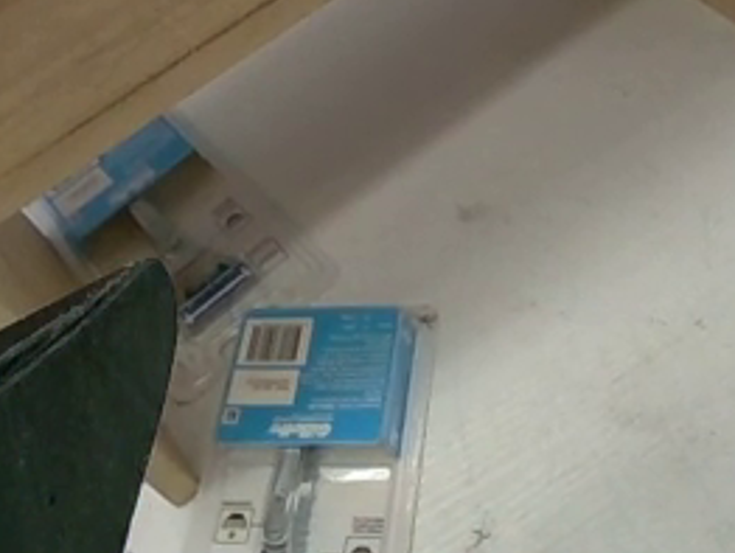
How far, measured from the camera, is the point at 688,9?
1.984 feet

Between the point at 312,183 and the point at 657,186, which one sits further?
the point at 312,183

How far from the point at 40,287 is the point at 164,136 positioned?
18.7 centimetres

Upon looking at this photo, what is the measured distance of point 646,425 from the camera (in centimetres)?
48.5

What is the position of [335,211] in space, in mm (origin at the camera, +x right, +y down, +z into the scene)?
(-16, -35, 603)

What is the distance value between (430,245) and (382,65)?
137 millimetres

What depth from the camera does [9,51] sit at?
405mm

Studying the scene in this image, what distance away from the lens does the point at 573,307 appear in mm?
527

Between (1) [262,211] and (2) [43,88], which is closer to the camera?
(2) [43,88]

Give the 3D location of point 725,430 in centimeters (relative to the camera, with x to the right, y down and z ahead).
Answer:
(15.5, 6.7, 47.2)

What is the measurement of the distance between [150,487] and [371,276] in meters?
0.145

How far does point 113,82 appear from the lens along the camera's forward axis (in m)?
0.380

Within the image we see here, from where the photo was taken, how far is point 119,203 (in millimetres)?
625

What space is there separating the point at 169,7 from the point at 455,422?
0.757 ft

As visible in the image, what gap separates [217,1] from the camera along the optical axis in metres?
0.388

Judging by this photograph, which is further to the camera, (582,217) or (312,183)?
(312,183)

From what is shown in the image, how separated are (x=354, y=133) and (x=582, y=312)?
0.594 feet

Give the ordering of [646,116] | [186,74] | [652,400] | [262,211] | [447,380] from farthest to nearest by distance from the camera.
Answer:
[262,211], [646,116], [447,380], [652,400], [186,74]

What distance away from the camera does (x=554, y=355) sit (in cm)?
51.7

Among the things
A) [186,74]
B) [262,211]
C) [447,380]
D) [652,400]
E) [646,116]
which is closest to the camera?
[186,74]

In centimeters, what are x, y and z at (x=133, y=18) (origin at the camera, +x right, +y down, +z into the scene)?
(-8.2, -9.2, 39.6)

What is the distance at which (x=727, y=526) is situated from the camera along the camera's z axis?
17.76 inches

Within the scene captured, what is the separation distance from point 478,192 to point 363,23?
0.160m
